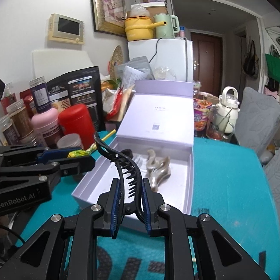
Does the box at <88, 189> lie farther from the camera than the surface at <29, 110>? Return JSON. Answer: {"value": false}
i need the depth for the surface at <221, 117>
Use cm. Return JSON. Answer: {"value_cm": 41.4}
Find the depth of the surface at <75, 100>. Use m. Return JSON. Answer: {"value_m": 0.414}
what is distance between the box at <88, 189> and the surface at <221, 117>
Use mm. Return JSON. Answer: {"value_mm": 485}
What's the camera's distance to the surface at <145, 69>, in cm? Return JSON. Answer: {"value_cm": 56.6}
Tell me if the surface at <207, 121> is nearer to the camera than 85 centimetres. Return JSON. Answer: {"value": true}
